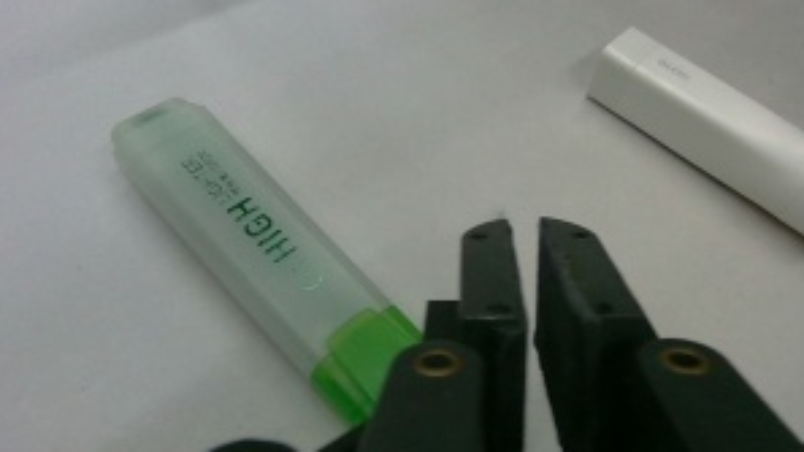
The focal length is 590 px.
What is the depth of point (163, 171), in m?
0.14
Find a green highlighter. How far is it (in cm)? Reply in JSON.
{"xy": [263, 250], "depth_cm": 13.0}
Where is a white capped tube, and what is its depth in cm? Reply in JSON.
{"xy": [740, 139], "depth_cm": 16.7}
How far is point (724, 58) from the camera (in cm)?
21.9
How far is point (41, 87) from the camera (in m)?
0.16
